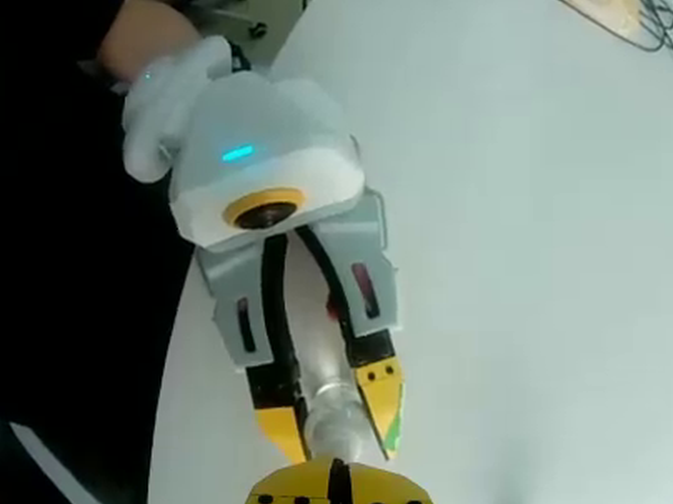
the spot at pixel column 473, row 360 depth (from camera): 9 in
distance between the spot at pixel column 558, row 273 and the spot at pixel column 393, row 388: 7 in
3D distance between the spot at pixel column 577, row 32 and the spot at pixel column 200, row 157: 17 in
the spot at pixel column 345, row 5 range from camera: 11 in
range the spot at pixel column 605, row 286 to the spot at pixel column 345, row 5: 13 in
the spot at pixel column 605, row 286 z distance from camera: 9 in
